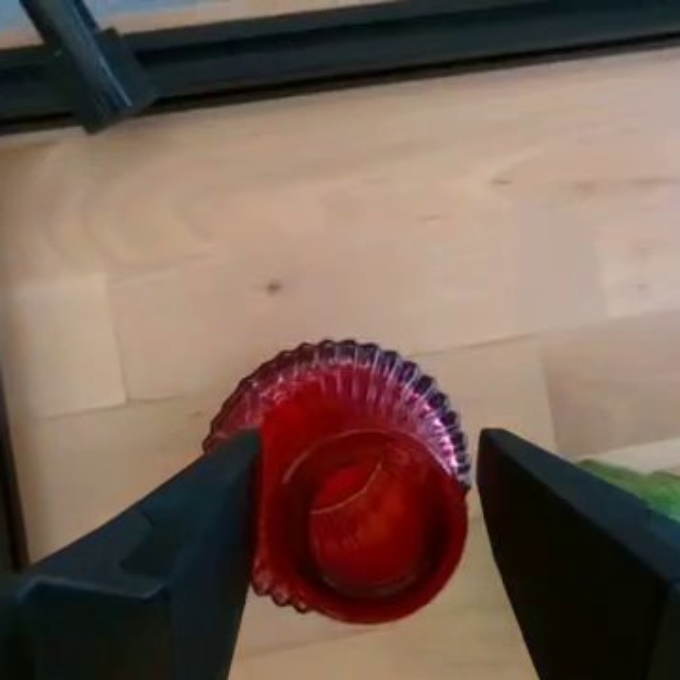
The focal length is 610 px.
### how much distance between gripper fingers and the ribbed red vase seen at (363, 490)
0.8 centimeters.

